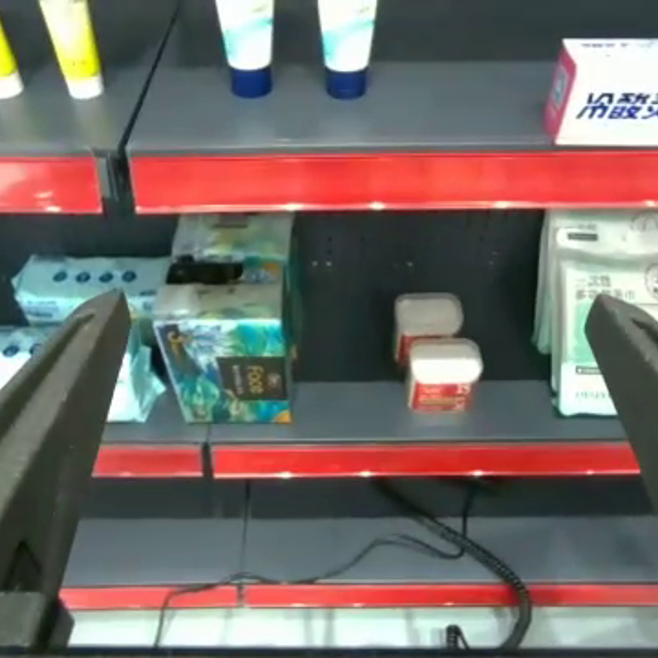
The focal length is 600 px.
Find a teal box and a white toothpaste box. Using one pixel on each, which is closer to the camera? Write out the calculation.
Teal box: pixel (222, 335), depth ≈ 60.5 cm
White toothpaste box: pixel (649, 92), depth ≈ 40.2 cm
Compare the depths: 40.2 < 60.5
Answer: white toothpaste box
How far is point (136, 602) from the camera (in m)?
0.95
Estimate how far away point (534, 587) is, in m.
0.97
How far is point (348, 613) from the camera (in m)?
1.00
